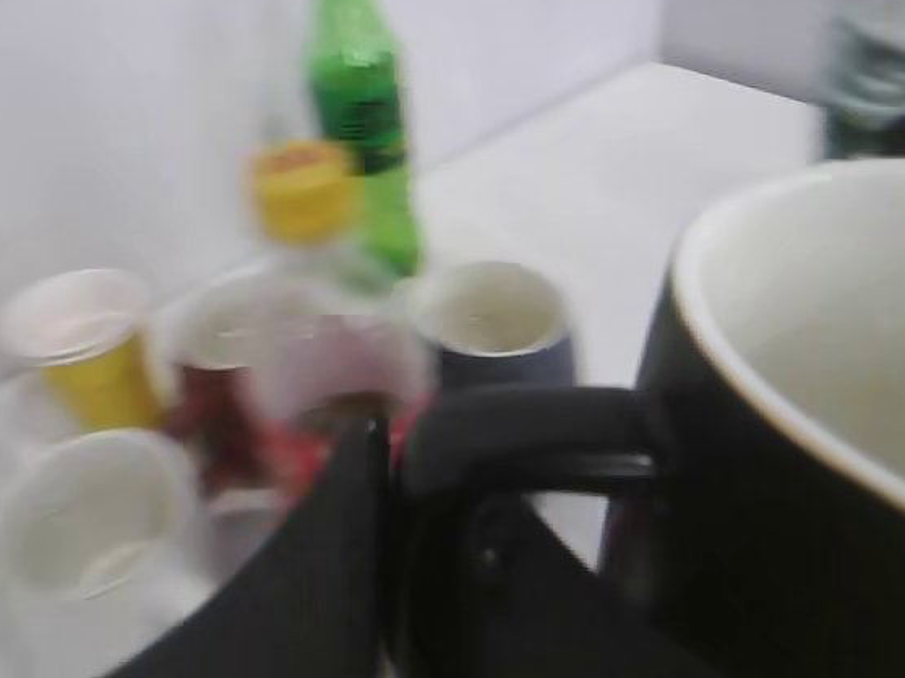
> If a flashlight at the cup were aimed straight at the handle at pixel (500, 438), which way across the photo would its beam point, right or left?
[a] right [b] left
a
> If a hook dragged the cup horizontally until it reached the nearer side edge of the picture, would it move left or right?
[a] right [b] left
b
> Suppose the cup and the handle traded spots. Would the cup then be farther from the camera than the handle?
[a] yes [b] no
b
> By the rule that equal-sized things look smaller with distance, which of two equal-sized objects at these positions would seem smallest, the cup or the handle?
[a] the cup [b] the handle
a
